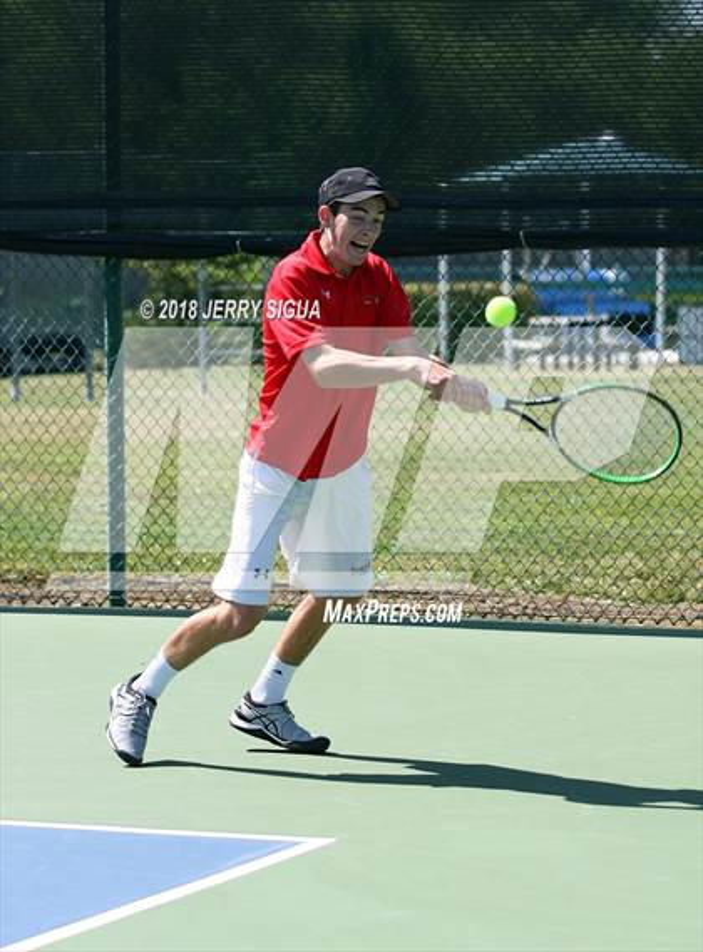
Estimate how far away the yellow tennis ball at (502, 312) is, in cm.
889.8
